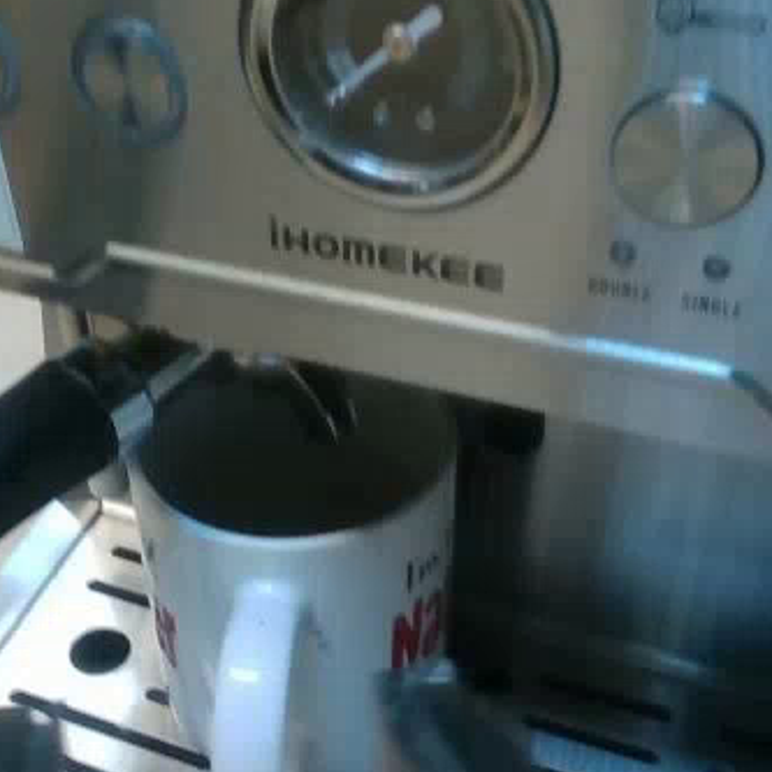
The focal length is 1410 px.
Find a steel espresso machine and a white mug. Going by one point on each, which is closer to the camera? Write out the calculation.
Steel espresso machine: at (557, 156), depth ≈ 19.9 cm
White mug: at (295, 571), depth ≈ 32.2 cm
Depths: 19.9 < 32.2
Closer: steel espresso machine
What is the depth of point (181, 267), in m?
0.242
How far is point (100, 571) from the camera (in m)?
0.446
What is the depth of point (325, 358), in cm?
24.1
